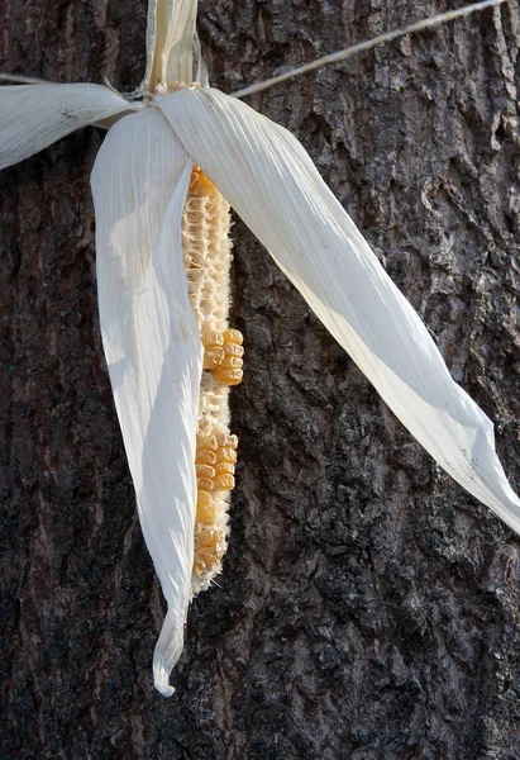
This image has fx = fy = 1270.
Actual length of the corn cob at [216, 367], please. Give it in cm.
Approx. 17.7 cm.
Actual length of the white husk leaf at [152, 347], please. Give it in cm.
Approx. 23.7 cm.
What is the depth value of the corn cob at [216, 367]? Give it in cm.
Approx. 54.6 cm.
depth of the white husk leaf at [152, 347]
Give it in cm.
Approx. 52.2 cm.
